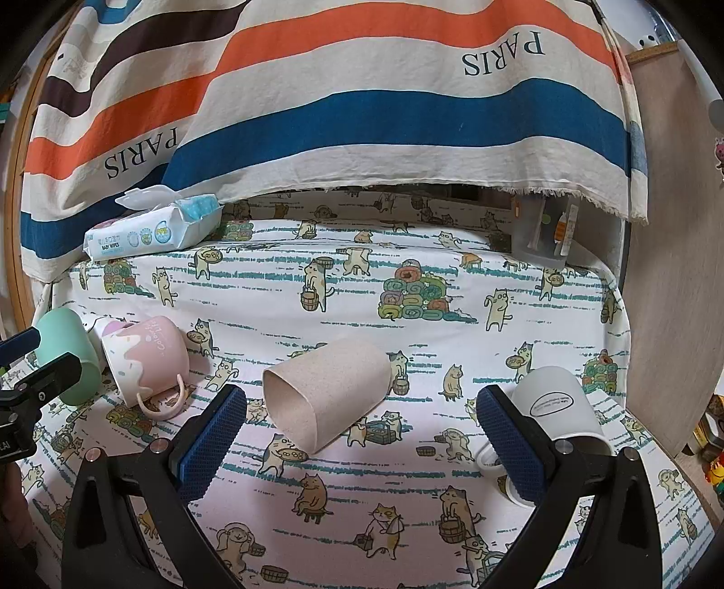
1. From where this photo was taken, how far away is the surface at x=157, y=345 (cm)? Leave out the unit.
22.8
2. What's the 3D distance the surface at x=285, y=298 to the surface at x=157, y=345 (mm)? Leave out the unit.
150
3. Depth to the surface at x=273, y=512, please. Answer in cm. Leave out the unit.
14.8
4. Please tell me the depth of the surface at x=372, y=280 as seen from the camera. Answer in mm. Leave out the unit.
274
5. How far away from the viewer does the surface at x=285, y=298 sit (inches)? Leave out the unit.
11.0
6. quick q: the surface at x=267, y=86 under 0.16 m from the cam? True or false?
False
